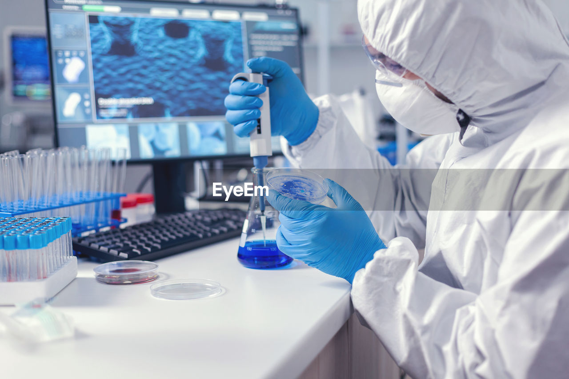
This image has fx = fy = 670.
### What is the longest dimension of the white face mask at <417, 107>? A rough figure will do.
136 mm

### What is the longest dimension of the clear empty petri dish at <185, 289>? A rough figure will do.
92 mm

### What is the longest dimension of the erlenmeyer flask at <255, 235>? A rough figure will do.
146 mm

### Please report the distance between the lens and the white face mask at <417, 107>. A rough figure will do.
949 mm

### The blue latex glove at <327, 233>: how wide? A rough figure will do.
111 mm

